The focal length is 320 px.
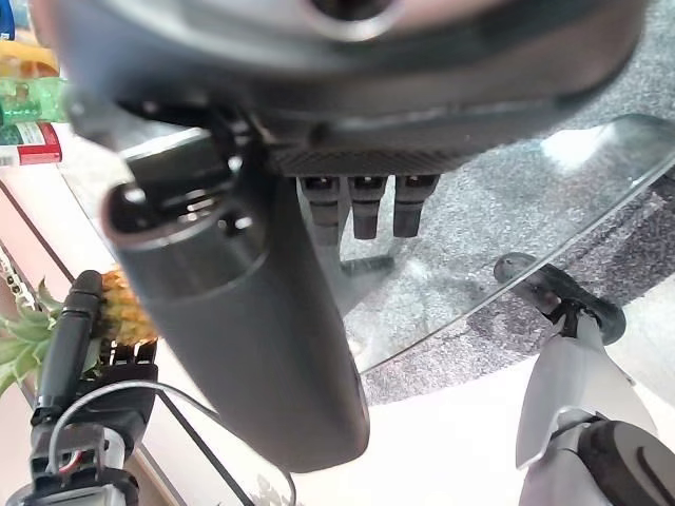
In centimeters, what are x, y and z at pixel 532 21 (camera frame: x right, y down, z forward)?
(2.7, -3.3, 4.2)

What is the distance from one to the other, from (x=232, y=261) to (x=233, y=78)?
0.096ft

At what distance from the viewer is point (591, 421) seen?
248 mm

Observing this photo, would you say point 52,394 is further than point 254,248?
Yes

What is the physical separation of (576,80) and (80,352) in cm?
33.6

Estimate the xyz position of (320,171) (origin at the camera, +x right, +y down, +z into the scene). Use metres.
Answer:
(-0.003, -0.020, 0.068)

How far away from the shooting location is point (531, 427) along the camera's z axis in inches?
10.45

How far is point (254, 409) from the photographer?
0.254ft

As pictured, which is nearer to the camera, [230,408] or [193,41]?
[193,41]

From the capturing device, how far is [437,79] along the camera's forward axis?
0.160ft

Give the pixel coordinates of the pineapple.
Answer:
(122, 311)

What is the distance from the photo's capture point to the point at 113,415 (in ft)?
0.844

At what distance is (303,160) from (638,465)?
0.273 m

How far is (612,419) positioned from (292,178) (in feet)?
1.081

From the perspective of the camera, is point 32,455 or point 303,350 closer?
point 303,350

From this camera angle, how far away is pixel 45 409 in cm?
24.0

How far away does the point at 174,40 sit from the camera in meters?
0.045

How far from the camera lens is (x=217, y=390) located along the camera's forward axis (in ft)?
0.237
